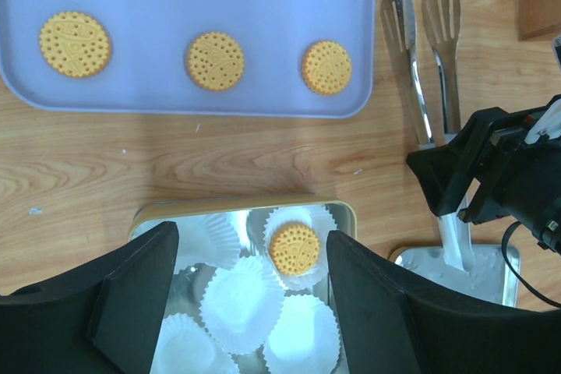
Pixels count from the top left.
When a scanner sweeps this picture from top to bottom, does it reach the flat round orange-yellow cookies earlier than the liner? yes
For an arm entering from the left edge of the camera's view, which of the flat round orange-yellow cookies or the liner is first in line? the flat round orange-yellow cookies
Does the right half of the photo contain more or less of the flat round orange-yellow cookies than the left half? less
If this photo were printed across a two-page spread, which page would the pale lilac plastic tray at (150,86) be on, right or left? left
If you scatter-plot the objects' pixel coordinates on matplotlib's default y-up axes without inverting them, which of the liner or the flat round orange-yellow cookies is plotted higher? the liner
